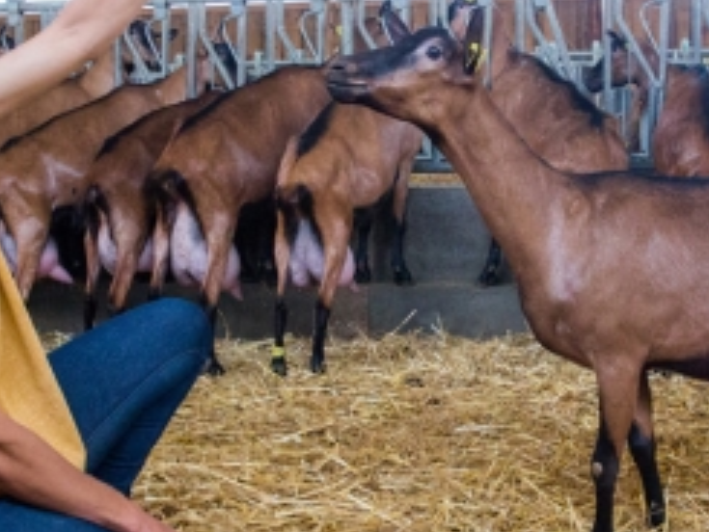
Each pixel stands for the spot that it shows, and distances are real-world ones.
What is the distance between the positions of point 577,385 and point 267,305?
2.43m

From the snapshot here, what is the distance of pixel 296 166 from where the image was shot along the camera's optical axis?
6604 mm

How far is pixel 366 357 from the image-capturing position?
6.81 meters

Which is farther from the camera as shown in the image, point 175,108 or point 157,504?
point 175,108

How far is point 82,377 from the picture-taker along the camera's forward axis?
2993 millimetres

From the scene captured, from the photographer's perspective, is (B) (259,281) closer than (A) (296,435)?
No

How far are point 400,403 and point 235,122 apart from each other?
2.29m

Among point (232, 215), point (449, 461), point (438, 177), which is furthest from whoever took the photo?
point (438, 177)

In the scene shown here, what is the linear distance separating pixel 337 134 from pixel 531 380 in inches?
71.1

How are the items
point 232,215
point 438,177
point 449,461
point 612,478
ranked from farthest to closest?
point 438,177 > point 232,215 > point 449,461 > point 612,478

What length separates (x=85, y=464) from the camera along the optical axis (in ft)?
9.35

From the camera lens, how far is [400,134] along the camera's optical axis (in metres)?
7.05

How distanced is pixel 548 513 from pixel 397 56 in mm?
1494

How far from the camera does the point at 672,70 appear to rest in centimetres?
816

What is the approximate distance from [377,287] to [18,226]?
7.05 ft

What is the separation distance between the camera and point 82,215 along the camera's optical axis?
7326 mm

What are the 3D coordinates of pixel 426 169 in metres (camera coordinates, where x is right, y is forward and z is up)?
(0.56, 9.16, 0.74)

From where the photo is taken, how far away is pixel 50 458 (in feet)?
7.74

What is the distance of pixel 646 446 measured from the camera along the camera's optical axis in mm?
3605

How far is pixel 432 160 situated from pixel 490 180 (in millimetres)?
5178

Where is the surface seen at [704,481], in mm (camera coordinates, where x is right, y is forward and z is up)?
(1201, 4082, -740)

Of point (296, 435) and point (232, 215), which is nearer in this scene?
point (296, 435)

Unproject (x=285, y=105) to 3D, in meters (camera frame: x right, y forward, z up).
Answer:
(-0.41, 7.36, 0.97)
